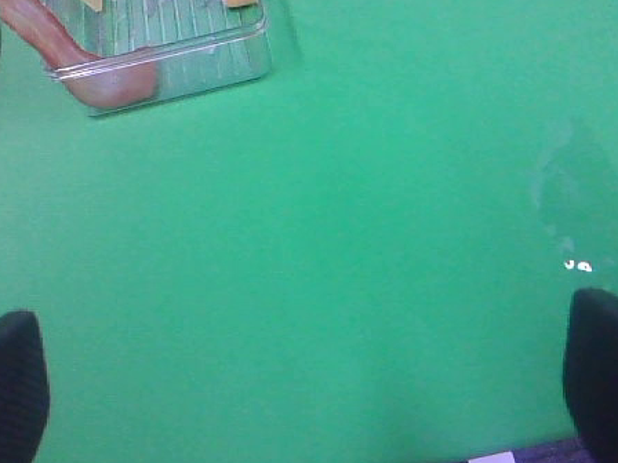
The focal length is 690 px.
Q: Find the distance between the spot at column 557, row 150 and the camera. I need it in m. No need to be exact.
A: ~0.38 m.
Q: Find the distance between the spot at column 237, row 10 and the camera. I need it in m. No need to be exact.
A: ~0.45 m.
Q: Find the distance between the spot at column 517, row 456 and the camera. I need it in m. No need to be exact.
A: ~0.31 m.
Q: Find the distance between the spot at column 237, row 447 and the camera. I need it in m. No need to be exact.
A: ~0.32 m.
